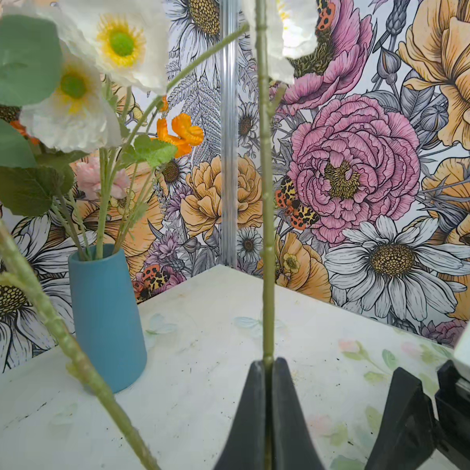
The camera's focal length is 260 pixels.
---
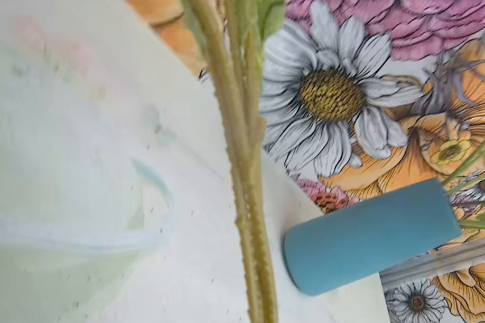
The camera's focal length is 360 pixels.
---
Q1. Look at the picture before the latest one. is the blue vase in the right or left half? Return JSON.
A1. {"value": "left"}

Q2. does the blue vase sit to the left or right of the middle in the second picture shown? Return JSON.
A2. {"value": "right"}

